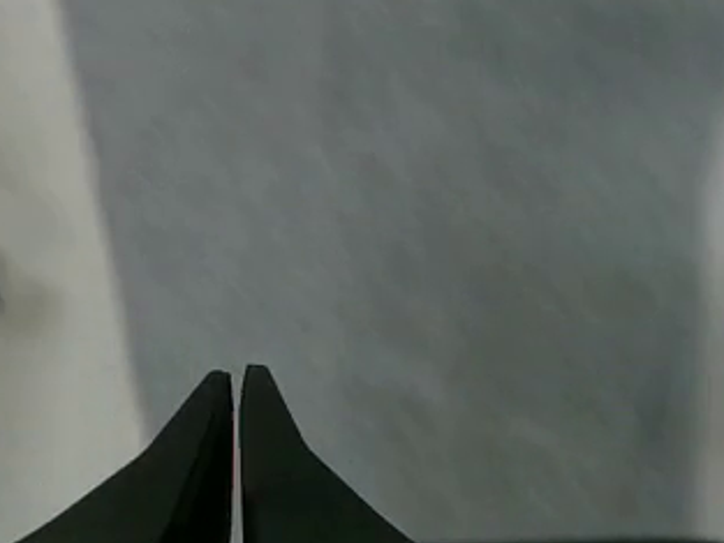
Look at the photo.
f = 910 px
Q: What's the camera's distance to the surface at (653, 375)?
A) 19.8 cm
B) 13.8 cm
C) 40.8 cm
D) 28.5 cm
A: A
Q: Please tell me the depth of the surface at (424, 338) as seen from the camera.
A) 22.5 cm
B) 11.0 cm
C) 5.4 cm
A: A
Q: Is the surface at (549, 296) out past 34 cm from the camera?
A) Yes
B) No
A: B
